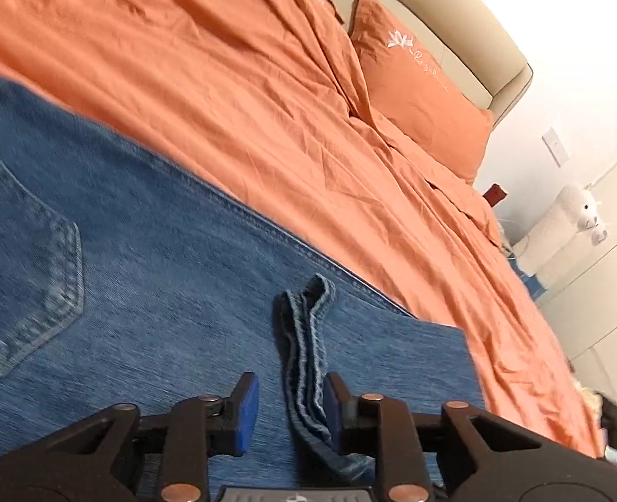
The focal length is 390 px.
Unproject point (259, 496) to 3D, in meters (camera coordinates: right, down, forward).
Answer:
(-0.008, 0.042, 0.057)

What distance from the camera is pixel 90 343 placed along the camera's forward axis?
167mm

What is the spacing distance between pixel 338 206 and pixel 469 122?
91.3cm

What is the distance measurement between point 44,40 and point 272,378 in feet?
1.288

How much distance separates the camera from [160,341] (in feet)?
0.658

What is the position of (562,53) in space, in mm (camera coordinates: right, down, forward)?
(1127, -911, 1291)

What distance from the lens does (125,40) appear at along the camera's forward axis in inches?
16.10

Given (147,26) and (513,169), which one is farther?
(513,169)

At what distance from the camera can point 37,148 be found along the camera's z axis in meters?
0.211

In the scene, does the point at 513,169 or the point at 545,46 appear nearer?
the point at 545,46

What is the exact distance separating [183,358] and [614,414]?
2.161m

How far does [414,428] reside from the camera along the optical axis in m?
0.084

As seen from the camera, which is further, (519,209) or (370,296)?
(519,209)

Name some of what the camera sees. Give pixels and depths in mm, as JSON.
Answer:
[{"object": "white plush toy", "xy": [579, 212], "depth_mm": 1518}, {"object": "orange pillow", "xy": [419, 82], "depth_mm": 996}, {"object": "beige headboard", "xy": [476, 36], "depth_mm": 1151}, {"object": "folded hem strip", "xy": [302, 337], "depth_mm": 267}]

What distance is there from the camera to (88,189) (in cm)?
23.0

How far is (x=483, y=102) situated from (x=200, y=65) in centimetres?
125.4

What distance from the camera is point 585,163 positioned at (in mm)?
1874

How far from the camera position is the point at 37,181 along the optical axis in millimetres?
200
